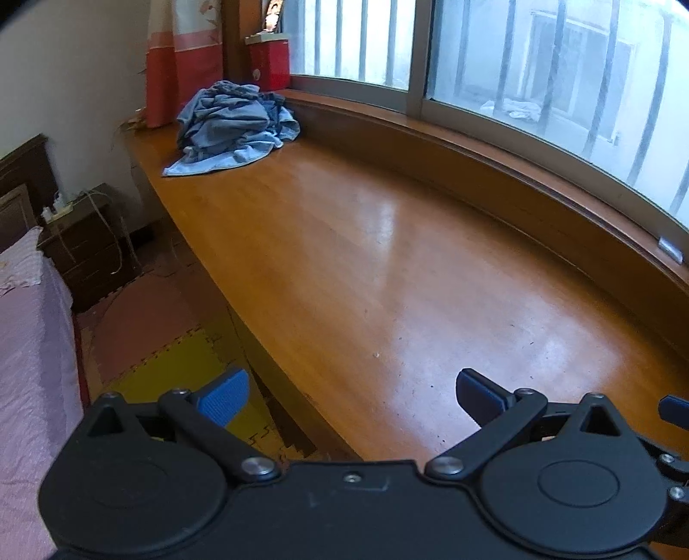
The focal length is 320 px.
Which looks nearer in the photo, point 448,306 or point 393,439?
point 393,439

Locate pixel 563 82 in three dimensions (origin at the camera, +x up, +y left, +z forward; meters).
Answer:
(0.362, -0.380, 0.386)

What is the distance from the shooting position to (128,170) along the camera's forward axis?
1.28m

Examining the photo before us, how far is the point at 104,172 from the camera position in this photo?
46.65 inches

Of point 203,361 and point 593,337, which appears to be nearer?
point 593,337

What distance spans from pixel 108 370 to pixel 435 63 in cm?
148.4

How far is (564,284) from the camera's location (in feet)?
1.18

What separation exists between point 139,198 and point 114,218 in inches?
11.30

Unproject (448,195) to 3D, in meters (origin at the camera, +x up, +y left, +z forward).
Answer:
(0.152, -0.166, 0.513)

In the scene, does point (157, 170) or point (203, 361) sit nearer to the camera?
point (157, 170)

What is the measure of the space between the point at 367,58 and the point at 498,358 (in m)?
0.81

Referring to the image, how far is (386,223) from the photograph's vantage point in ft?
1.44

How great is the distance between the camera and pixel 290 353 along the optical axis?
0.28 m

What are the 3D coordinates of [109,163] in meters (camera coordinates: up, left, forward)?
(0.614, 1.229, 1.180)

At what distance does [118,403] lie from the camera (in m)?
0.07

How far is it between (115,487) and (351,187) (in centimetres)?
52.2

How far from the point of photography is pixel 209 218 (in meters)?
0.45

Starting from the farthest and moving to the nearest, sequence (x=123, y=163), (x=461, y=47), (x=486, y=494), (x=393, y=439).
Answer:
1. (x=123, y=163)
2. (x=461, y=47)
3. (x=393, y=439)
4. (x=486, y=494)

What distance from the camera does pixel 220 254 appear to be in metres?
0.38

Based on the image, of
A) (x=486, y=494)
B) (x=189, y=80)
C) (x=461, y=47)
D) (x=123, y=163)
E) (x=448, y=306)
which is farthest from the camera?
(x=123, y=163)

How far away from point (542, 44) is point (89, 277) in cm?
182.2

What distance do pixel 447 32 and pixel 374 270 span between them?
0.52 metres

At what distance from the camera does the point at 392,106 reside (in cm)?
64.3
